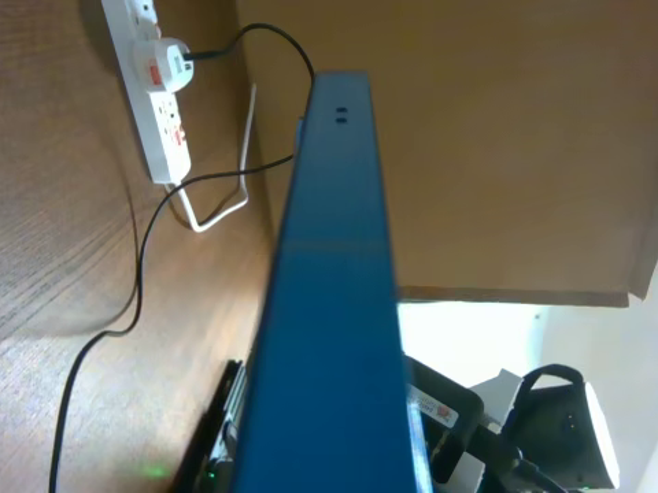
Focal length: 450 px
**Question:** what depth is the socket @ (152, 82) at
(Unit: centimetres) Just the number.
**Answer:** 44.8

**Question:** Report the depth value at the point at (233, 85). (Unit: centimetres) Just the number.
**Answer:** 77.1

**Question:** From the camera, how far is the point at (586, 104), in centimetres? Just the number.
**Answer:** 76.7

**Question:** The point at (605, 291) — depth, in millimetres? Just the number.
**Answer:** 929

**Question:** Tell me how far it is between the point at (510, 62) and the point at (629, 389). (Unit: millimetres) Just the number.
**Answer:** 2937

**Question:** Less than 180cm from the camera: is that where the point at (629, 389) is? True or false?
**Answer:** False.

